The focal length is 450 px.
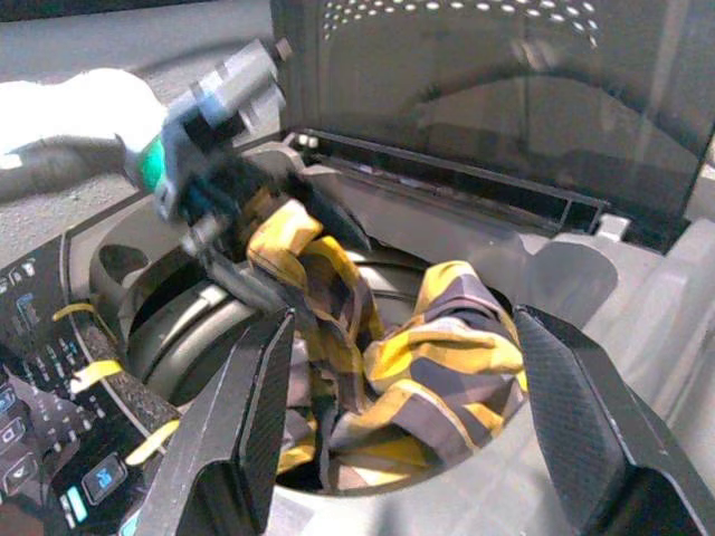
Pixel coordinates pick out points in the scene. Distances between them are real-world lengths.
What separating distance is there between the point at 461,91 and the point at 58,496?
0.383 meters

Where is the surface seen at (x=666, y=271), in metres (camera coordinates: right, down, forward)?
(0.165, 0.006, 0.242)

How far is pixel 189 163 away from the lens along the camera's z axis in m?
0.221

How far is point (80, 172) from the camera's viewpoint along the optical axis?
0.926 ft

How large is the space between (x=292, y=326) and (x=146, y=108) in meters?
0.229

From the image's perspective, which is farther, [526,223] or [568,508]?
[526,223]

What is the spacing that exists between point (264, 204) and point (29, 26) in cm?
42.2

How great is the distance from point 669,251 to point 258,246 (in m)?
0.236

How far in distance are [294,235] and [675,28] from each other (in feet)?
0.815

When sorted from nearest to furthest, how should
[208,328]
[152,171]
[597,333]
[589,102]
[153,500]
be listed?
[153,500] → [597,333] → [152,171] → [589,102] → [208,328]

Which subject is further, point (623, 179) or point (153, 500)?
point (623, 179)

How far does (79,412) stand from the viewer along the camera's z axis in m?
0.224

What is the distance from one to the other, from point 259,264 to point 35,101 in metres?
0.165

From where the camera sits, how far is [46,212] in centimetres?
54.5

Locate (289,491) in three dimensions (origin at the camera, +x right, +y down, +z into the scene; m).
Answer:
(-0.025, 0.085, 0.166)

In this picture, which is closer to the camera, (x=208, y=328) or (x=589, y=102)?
(x=589, y=102)

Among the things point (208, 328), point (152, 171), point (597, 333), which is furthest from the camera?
point (208, 328)

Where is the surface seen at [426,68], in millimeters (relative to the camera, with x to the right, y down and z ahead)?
(61, -173, 406)

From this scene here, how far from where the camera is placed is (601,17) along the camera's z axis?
0.288 metres

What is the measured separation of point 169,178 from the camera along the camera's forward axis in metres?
0.233

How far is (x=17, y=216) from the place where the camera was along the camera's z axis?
52.4 cm

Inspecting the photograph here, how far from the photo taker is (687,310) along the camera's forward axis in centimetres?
22.8

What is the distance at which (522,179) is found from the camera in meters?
0.369
